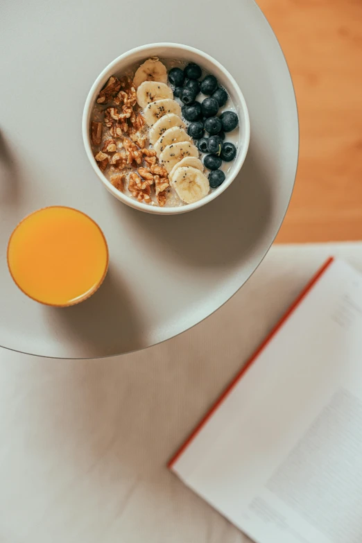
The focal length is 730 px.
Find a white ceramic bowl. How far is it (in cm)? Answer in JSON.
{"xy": [177, 55], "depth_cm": 61.6}
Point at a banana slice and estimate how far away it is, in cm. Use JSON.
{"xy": [170, 139], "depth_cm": 62.0}
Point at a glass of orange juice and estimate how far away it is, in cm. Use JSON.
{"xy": [57, 256], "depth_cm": 64.1}
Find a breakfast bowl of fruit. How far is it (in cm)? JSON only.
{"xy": [166, 129], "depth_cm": 62.1}
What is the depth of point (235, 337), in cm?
78.9
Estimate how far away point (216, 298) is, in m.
0.66
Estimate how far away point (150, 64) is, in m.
0.62
